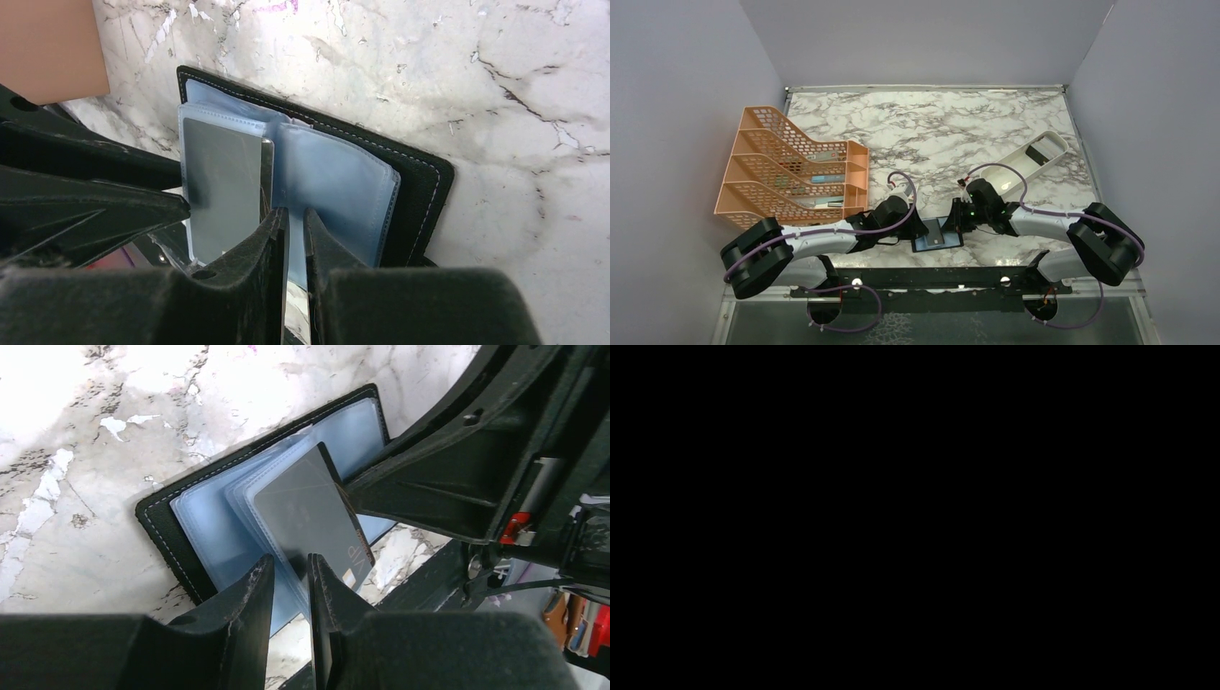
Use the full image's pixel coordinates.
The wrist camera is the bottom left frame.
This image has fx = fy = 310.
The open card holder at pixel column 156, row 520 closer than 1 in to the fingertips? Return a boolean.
false

